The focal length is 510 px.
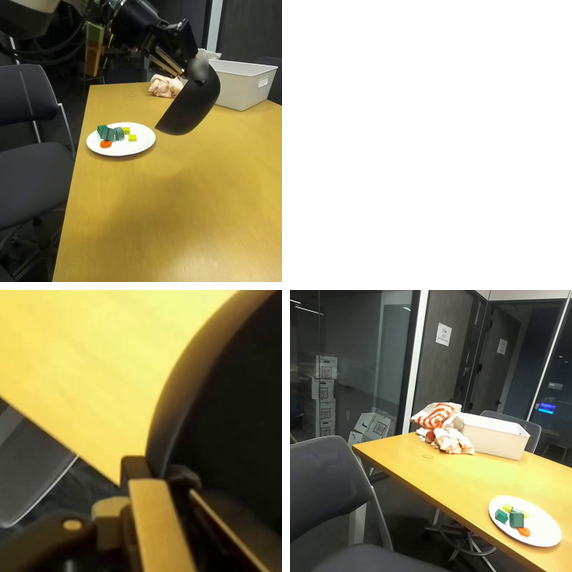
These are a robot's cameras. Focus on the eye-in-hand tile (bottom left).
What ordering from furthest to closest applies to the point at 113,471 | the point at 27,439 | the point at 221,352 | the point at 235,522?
the point at 27,439 → the point at 113,471 → the point at 221,352 → the point at 235,522

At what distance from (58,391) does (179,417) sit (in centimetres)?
63.3

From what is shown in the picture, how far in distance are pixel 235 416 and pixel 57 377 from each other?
55.1 cm

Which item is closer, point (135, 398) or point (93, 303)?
point (93, 303)

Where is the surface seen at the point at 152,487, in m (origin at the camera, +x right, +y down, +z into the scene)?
(0.003, 0.015, 0.138)

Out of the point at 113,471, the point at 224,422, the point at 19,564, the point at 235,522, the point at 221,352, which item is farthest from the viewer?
the point at 113,471

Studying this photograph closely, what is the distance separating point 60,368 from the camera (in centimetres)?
70.3

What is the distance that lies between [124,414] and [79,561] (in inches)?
23.33

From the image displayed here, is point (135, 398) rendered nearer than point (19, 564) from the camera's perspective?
No

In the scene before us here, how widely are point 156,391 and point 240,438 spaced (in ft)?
1.358

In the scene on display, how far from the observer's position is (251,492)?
226 millimetres

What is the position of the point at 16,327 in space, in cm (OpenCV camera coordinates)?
(-17.1, -14.3, 68.2)

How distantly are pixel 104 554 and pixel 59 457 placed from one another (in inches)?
36.07

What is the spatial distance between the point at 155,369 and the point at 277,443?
0.374 metres

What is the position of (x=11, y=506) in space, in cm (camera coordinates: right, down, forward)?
(-26.1, 15.3, 101.0)

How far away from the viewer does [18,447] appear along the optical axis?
103.7 centimetres

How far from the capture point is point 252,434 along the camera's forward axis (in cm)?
21.8

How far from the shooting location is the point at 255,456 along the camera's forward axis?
22.2 centimetres

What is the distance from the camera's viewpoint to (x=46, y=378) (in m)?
0.752

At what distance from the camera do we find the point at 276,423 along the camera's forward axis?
0.725 ft

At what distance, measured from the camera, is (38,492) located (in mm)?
1011

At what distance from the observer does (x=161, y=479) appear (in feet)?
0.494

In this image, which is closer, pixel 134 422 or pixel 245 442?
pixel 245 442
